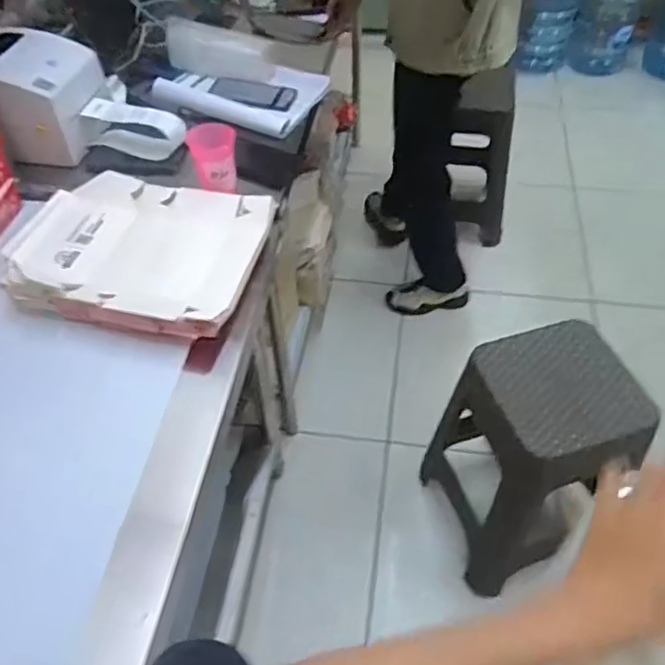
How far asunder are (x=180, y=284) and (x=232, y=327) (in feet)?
0.346

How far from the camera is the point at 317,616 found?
1.389m

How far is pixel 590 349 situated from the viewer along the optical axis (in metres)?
1.240

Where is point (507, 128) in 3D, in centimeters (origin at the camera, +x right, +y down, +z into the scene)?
(54.9, -64.1, 195.7)

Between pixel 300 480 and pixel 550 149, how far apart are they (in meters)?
1.501

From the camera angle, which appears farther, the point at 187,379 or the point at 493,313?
the point at 493,313

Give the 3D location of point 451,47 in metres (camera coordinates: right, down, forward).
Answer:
(0.251, -0.604, 1.320)

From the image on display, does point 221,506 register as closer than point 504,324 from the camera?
Yes

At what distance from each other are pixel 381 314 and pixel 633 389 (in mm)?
931

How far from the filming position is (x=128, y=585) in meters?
0.676

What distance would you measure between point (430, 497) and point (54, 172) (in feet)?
3.711

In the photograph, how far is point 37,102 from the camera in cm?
103.3

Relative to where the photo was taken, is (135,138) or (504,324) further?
(504,324)

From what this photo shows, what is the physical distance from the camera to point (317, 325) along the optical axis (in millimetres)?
1937

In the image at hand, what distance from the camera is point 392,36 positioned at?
1374 millimetres

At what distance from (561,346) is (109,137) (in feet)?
3.135

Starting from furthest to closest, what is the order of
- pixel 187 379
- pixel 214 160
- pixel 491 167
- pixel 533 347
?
pixel 491 167
pixel 533 347
pixel 214 160
pixel 187 379

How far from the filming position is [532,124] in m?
2.240

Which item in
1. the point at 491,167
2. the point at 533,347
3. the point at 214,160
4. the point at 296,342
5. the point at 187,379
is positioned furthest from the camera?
the point at 491,167

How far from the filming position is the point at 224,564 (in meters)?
1.355

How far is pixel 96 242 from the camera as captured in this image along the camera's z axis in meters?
1.002

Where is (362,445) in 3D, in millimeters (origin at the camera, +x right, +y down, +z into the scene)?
(80, 307, 1688)

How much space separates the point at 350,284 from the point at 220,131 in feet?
3.518
